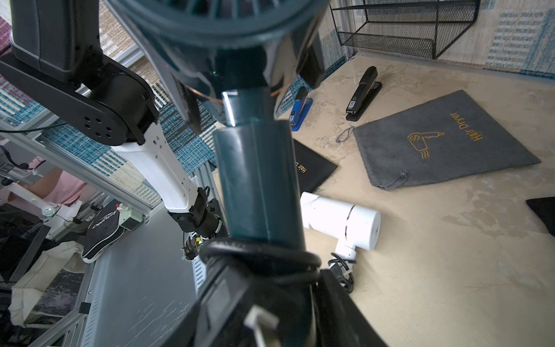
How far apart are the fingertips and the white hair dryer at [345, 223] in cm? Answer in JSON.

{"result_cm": 29}

